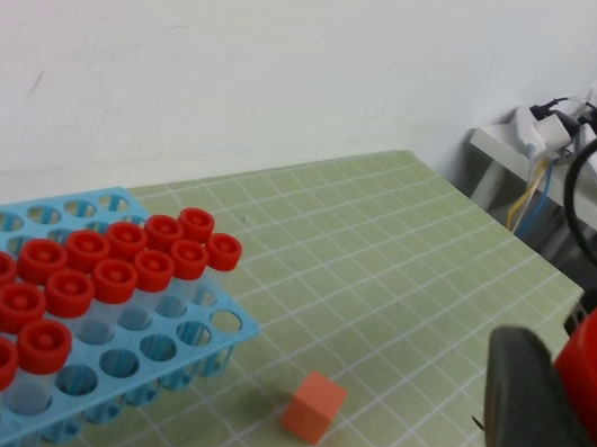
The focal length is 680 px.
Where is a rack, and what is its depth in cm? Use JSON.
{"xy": [68, 203], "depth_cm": 57.7}
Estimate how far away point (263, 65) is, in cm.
72.7
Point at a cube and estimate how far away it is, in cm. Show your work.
Location: (313, 407)
Opposite edges: (296, 435), (330, 379)
Span in the image = √((330 - 296)² + (435 - 379)²) = 66 px
Real span ≈ 4.9 cm
Depth = focal length × real span / span in the image = 680 × 4.9 / 66 = 50.5 cm
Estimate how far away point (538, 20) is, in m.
1.141
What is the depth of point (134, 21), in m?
0.580
